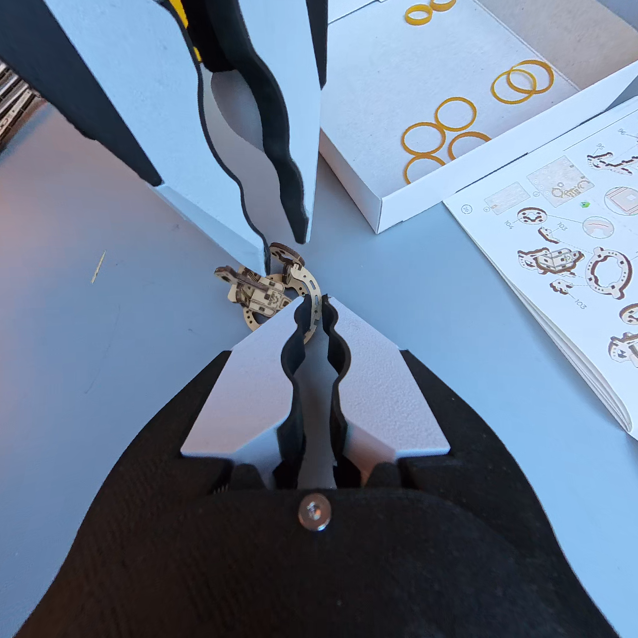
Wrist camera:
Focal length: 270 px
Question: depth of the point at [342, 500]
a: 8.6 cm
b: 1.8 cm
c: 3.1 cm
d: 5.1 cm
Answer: d

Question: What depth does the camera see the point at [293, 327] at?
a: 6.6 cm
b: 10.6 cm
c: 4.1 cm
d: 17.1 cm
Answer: b

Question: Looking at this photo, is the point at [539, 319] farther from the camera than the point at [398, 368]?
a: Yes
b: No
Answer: a

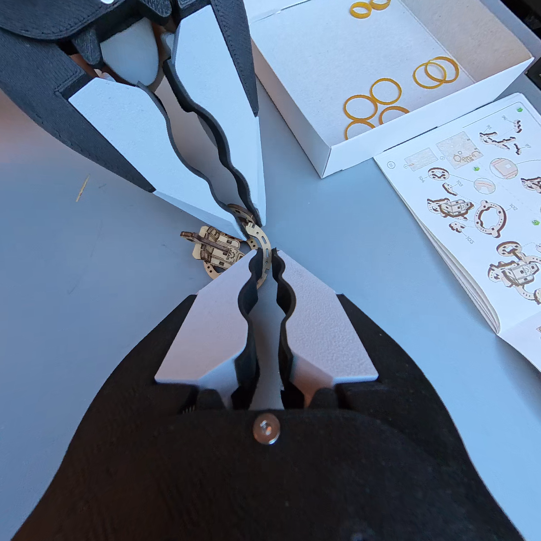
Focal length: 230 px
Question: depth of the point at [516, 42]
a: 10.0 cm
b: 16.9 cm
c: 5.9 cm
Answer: b

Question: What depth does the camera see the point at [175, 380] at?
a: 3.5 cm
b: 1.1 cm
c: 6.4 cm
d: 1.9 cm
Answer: c

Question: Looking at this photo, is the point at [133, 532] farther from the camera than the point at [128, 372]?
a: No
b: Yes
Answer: a

